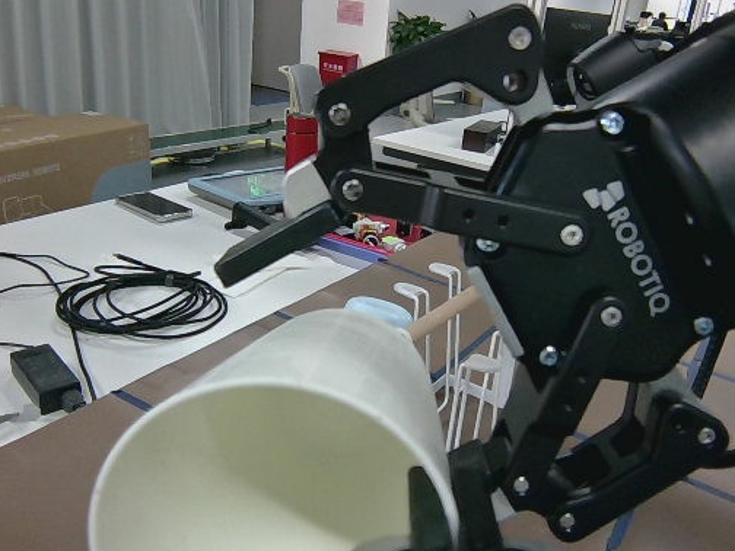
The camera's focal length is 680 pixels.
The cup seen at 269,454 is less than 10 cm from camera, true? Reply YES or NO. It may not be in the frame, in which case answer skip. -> NO
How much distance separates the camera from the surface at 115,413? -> 66.0 cm
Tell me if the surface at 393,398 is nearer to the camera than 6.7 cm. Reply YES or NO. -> NO
